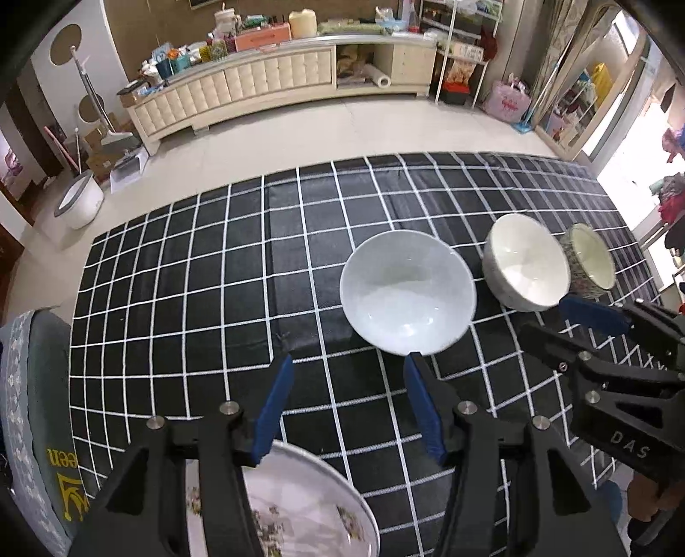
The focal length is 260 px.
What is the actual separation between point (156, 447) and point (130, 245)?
15.56 inches

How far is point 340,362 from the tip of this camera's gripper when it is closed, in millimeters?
119

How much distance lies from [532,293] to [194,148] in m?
1.550

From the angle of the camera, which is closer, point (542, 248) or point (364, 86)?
point (542, 248)

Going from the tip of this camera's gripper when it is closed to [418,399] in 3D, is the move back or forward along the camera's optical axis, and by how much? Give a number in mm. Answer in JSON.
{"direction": "back", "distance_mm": 42}

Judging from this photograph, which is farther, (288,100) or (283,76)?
(288,100)

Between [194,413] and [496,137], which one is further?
[496,137]

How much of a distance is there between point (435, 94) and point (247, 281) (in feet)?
5.631

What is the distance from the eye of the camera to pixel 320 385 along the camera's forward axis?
234 mm

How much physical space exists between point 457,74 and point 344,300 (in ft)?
5.642

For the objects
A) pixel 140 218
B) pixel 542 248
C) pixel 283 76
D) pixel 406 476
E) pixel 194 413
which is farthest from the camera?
pixel 283 76

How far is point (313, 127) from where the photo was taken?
1.124 meters

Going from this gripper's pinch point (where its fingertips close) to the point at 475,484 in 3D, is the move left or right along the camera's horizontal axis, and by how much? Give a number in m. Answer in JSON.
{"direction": "right", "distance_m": 0.030}

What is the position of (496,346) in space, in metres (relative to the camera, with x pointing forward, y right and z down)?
(0.247, 0.163, 0.064)

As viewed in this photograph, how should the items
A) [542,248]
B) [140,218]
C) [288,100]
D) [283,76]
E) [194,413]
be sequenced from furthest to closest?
[288,100], [283,76], [140,218], [542,248], [194,413]

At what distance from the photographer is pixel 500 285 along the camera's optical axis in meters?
0.230

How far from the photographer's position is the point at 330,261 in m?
0.289

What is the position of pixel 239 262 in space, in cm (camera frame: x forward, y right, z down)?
(28.9, -12.5, -2.9)

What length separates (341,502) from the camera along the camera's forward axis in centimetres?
15.6

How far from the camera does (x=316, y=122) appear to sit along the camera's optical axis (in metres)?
1.145

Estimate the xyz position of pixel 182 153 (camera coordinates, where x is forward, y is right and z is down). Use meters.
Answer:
(1.088, -0.894, -0.733)

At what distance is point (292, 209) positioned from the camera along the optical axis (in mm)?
321

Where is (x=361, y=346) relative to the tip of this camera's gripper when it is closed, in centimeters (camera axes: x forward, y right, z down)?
(12.0, 1.5, 2.2)

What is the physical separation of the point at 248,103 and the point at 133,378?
1446 millimetres

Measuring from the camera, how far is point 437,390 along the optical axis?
0.275 ft

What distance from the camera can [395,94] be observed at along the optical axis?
1.318 meters

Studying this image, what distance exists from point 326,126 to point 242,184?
3.352 ft
